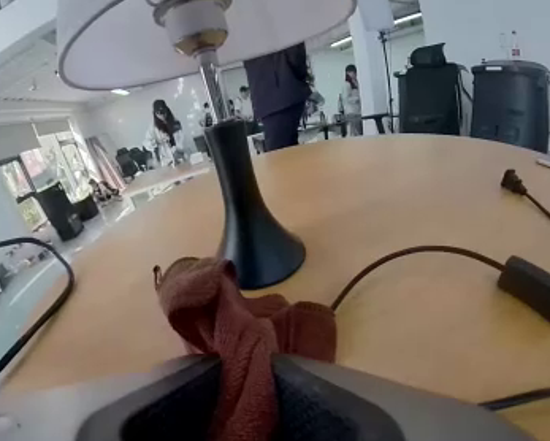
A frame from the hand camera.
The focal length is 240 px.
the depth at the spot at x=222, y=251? 22.6 cm
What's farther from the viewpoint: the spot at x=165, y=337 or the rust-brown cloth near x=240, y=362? The spot at x=165, y=337
